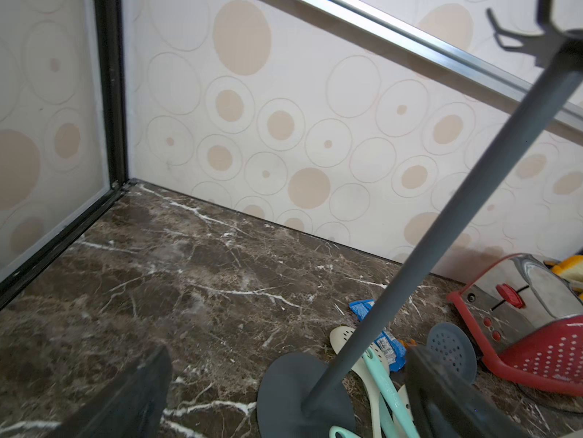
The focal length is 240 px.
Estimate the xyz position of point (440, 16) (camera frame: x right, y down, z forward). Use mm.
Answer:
(250, -319, 418)

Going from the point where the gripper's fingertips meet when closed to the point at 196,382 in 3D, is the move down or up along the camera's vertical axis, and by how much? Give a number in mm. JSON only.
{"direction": "down", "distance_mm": 144}

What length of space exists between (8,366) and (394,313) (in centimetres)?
40.6

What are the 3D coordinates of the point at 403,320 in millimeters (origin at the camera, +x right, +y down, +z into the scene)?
(234, 200, 522)

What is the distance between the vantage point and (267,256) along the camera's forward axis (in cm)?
51.7

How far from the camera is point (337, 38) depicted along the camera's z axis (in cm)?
43.8

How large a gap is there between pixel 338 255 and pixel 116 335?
0.46m

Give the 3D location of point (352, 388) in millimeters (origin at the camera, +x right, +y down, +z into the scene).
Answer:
(93, 243, 377)

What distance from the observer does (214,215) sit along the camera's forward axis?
554 mm

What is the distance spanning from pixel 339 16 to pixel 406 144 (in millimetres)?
279

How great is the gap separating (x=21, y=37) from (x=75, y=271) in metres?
0.29

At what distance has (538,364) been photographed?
18.17 inches

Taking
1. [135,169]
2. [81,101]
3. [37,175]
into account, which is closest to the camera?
[37,175]

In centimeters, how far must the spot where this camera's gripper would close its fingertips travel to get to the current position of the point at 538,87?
19.4

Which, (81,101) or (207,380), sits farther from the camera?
(81,101)

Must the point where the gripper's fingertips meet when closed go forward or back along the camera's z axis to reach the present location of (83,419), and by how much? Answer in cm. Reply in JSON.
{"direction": "back", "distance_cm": 3.6}

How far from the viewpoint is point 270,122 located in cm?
52.0

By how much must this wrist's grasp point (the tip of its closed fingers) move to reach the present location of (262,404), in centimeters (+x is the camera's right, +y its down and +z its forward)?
(-3.6, 17.2, 21.7)

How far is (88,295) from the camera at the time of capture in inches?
13.25

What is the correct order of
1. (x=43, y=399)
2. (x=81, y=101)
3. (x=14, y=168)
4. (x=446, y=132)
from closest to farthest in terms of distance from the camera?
(x=43, y=399), (x=14, y=168), (x=81, y=101), (x=446, y=132)

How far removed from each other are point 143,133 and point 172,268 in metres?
0.30

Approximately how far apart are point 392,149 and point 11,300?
67.7cm

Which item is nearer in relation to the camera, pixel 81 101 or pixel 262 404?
pixel 262 404

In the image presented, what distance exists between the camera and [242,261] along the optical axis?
1.587ft

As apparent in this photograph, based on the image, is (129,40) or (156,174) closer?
(129,40)

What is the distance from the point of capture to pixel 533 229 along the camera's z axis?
26.02 inches

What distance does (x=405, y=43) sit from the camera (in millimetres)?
411
